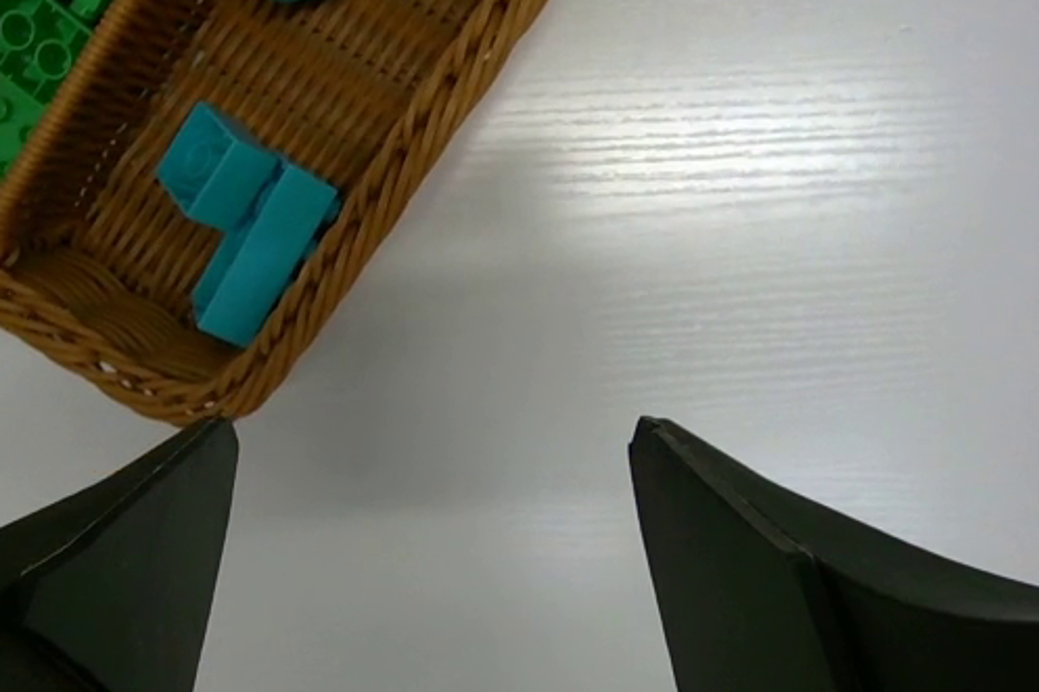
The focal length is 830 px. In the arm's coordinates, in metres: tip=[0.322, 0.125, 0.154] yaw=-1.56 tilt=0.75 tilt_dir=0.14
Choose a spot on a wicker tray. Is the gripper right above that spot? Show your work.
Wicker tray: at (358, 82)
Going straight down, the gripper lands at: (488, 319)
Gap right in the picture ~ -0.047 m
Gap up in the picture ~ 0.089 m
Picture right, in the arm's axes = (cos(yaw), sin(yaw)) = (cos(-1.56), sin(-1.56)) = (0.011, -1.000)
Picture up, in the arm's axes = (-sin(yaw), cos(yaw)) = (1.000, 0.011)
Move = gap right * picture right + gap up * picture up = -0.047 * (0.011, -1.000) + 0.089 * (1.000, 0.011) = (0.088, 0.048) m
New position = tip + move = (0.322, 0.125) + (0.088, 0.048) = (0.410, 0.173) m
Length of the move = sqrt(0.088**2 + 0.048**2) = 0.100 m
Lined up (within 0.02 m)? 0.100 >= 0.02, so no
